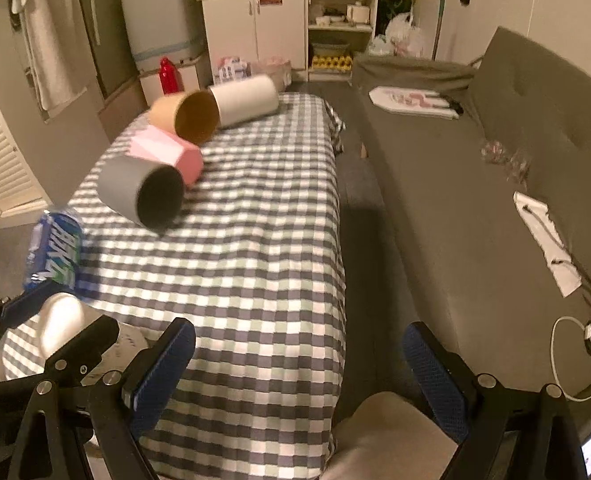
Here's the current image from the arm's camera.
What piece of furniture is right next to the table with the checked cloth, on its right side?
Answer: A long sofa stands to the right of the table, across a narrow gap.
What's the depth to the grey sofa at <522, 160>? Spell it out.
Answer: Sixty centimetres.
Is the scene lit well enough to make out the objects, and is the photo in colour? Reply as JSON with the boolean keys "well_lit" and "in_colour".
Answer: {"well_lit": true, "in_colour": true}
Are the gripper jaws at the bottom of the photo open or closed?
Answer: Wide open
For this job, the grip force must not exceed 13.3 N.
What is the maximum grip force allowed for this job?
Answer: 13.3 N
